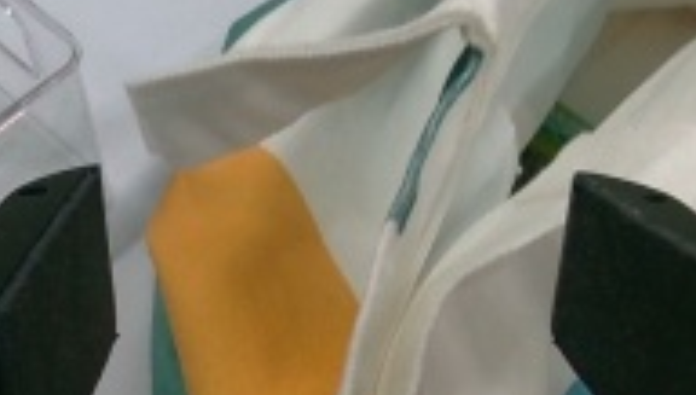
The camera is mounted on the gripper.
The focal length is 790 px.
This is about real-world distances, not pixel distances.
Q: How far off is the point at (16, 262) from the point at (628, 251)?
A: 2.8 inches
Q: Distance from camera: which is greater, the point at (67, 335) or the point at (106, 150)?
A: The point at (106, 150)
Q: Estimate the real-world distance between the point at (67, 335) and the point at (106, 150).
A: 9.0 inches
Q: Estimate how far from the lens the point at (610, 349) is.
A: 3.9 inches
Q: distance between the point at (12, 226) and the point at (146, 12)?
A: 10.9 inches
